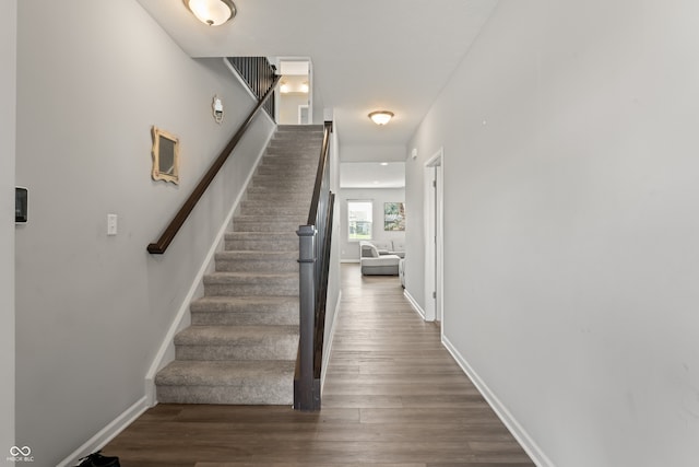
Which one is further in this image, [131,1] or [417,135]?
[417,135]

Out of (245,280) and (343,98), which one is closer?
(245,280)

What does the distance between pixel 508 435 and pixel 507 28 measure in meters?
2.35

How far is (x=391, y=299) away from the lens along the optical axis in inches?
229

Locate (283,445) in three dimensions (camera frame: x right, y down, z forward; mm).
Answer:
(-357, 1145, 1862)

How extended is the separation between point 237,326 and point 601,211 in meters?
2.50

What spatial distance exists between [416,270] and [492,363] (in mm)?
2878

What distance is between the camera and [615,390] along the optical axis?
1.23 metres

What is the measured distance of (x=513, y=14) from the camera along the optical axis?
197 cm

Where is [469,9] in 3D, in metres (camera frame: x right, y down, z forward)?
(0.76, -1.43, 2.20)

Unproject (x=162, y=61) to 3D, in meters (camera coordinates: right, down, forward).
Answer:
(-1.31, -1.20, 2.41)

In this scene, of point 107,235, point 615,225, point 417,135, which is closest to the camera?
point 615,225

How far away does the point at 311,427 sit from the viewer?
80.3 inches

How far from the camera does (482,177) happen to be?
247 cm

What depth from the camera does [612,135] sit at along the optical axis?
1.22m

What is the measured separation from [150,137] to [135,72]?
385 mm

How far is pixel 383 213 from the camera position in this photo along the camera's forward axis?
12078 millimetres

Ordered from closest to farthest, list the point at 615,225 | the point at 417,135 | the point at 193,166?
the point at 615,225 → the point at 193,166 → the point at 417,135

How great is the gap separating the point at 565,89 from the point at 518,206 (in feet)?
2.11

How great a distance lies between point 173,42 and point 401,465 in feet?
10.2

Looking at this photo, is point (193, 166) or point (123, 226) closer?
point (123, 226)

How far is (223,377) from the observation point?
229cm

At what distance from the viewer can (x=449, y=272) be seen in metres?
3.29
